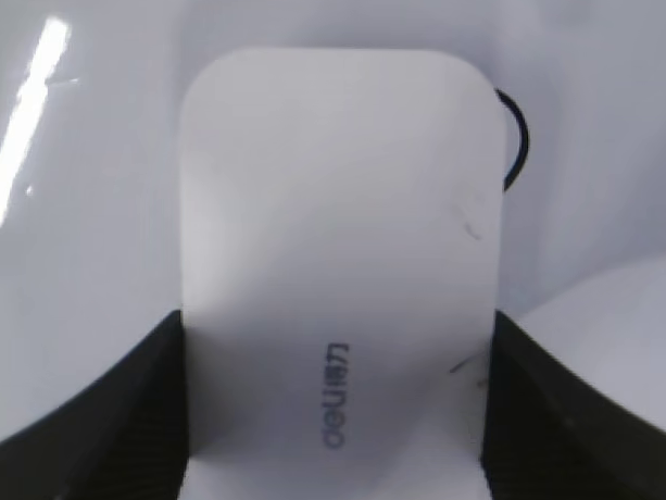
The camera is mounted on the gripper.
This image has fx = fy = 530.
The short black curved stroke located at column 524, row 141 farther than pixel column 437, row 139 by (inches)? Just the number. 1.3
Depth estimate for pixel column 387, row 101, please. Measure in inches. Just the number. 3.7
distance from the short black curved stroke located at column 524, row 141 to pixel column 625, row 359 (inches)? Just the number. 2.6
What distance separates pixel column 580, row 415 from the camera (inches)? Just the number. 3.0
What depth does the camera see pixel column 625, row 359 at (inches)? Just the number. 5.7
For this image, determine the depth of pixel column 618, row 140. Measure in inches. Just the number. 5.1
Tell me whether pixel column 35, row 139 is closer to the camera than pixel column 197, row 223. No
Say how far pixel column 437, row 139 is from pixel column 387, row 101. Measure in inches. Just the number. 0.4
